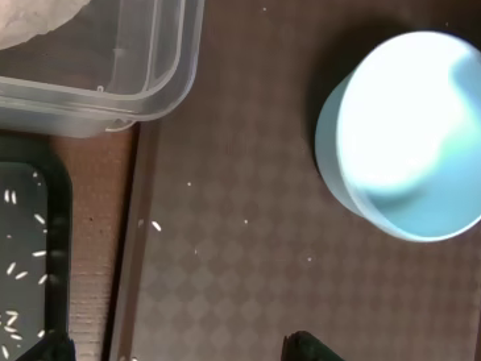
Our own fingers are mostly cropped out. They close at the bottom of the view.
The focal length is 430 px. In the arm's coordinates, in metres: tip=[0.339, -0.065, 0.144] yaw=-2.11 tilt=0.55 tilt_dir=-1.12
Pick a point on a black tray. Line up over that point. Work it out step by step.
Black tray: pixel (58, 228)
Going straight down, the gripper lands at: (88, 259)
Gap right in the image ≈ -0.017 m
Gap up in the image ≈ 0.018 m
Image right, in the arm's axes = (cos(yaw), sin(yaw)) = (cos(-2.11), sin(-2.11)) = (-0.513, -0.858)
Image up, in the arm's axes = (-sin(yaw), cos(yaw)) = (0.858, -0.513)
Move = gap right × image right + gap up × image up = -0.017 × (-0.513, -0.858) + 0.018 × (0.858, -0.513) = (0.024, 0.005) m
Target = tip + move = (0.339, -0.065) + (0.024, 0.005) = (0.363, -0.060) m
Distance to move = √(0.024² + 0.005²) = 0.025 m
Already lined up (within 0.02 m)? 0.025 ≥ 0.02, so no
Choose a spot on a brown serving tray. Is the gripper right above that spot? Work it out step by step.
Brown serving tray: pixel (281, 254)
Going straight down, the gripper lands at: (88, 259)
Gap right in the image ≈ 0.121 m
Gap up in the image ≈ 0.000 m
Image right, in the arm's axes = (cos(yaw), sin(yaw)) = (cos(-2.11), sin(-2.11)) = (-0.513, -0.858)
Image up, in the arm's axes = (-sin(yaw), cos(yaw)) = (0.858, -0.513)
Move = gap right × image right + gap up × image up = 0.121 × (-0.513, -0.858) + 0.000 × (0.858, -0.513) = (-0.062, -0.104) m
Target = tip + move = (0.339, -0.065) + (-0.062, -0.104) = (0.277, -0.169) m
Distance to move = √((-0.062)² + (-0.104)²) = 0.121 m
Lined up (within 0.02 m)? 0.121 ≥ 0.02, so no
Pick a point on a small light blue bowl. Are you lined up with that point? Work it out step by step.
Small light blue bowl: pixel (417, 136)
Going straight down, the gripper lands at: (88, 259)
Gap right in the image ≈ 0.207 m
Gap up in the image ≈ 0.078 m
Image right, in the arm's axes = (cos(yaw), sin(yaw)) = (cos(-2.11), sin(-2.11)) = (-0.513, -0.858)
Image up, in the arm's axes = (-sin(yaw), cos(yaw)) = (0.858, -0.513)
Move = gap right × image right + gap up × image up = 0.207 × (-0.513, -0.858) + 0.078 × (0.858, -0.513) = (-0.039, -0.218) m
Target = tip + move = (0.339, -0.065) + (-0.039, -0.218) = (0.300, -0.283) m
Distance to move = √((-0.039)² + (-0.218)²) = 0.221 m
Lined up (within 0.02 m)? 0.221 ≥ 0.02, so no
